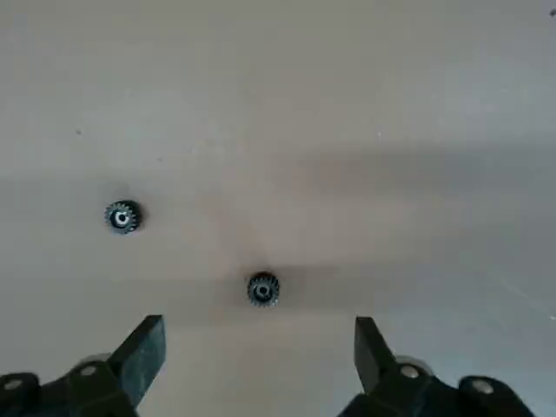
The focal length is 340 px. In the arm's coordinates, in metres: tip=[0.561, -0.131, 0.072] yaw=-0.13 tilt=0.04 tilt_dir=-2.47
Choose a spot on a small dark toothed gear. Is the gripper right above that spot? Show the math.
Small dark toothed gear: pixel (263, 287)
Going straight down, the gripper lands at: (272, 269)
Gap right in the picture: about -0.006 m
Gap up in the picture: about -0.011 m
Picture right, in the arm's axes = (cos(yaw), sin(yaw)) = (cos(-0.13), sin(-0.13)) = (0.992, -0.130)
Picture up, in the arm's axes = (-sin(yaw), cos(yaw)) = (0.130, 0.992)
Move = gap right * picture right + gap up * picture up = -0.006 * (0.992, -0.130) + (-0.011) * (0.130, 0.992) = (-0.007, -0.010) m
Goal = tip + move = (0.561, -0.131) + (-0.007, -0.010) = (0.554, -0.141) m
Length of the move = sqrt((-0.007)^2 + (-0.010)^2) = 0.012 m
Lined up (within 0.02 m)? 0.012 < 0.02, so yes
